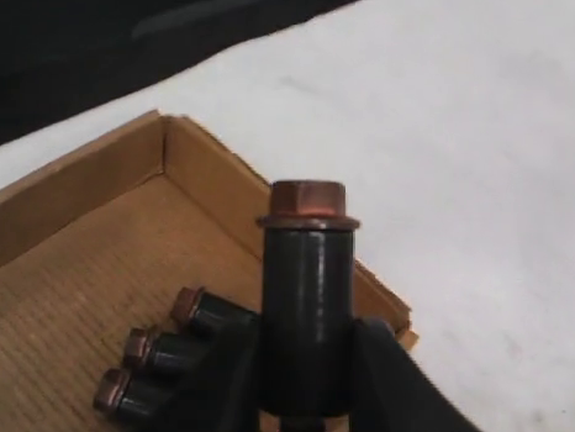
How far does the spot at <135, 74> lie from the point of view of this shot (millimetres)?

350 millimetres.

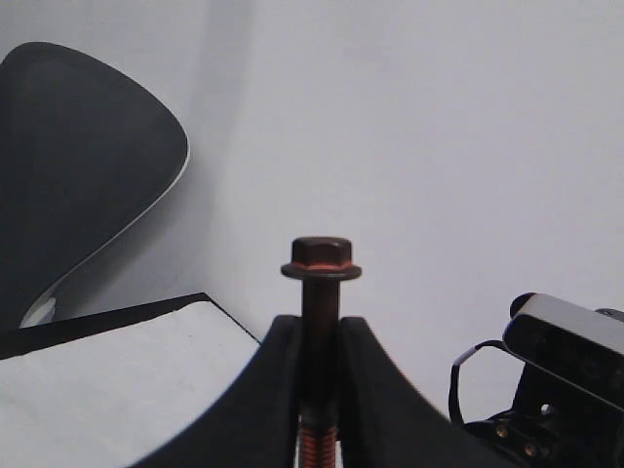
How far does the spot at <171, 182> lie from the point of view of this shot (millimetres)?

790 millimetres.

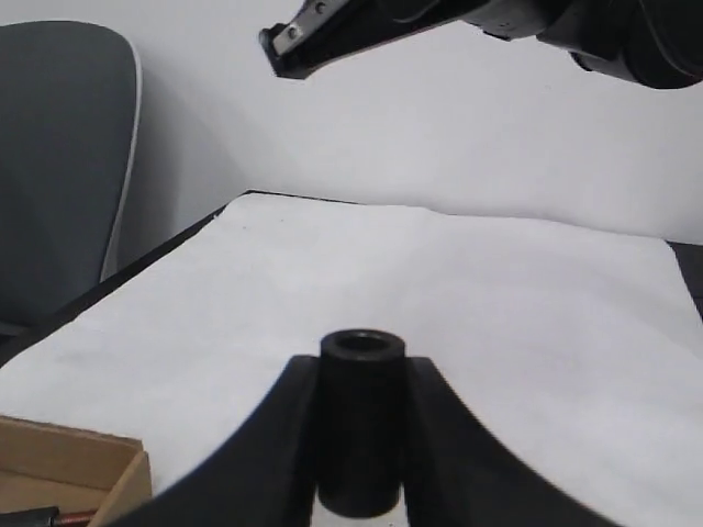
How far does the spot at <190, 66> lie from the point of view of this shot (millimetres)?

774 millimetres.

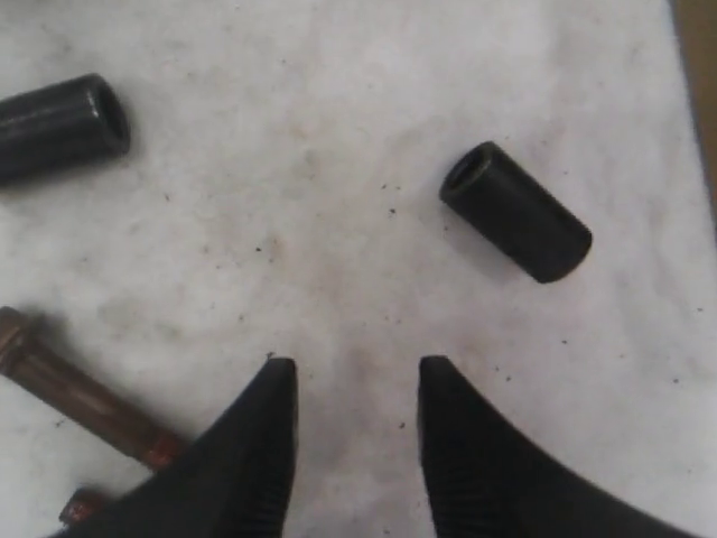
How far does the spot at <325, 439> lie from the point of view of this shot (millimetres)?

147 millimetres.

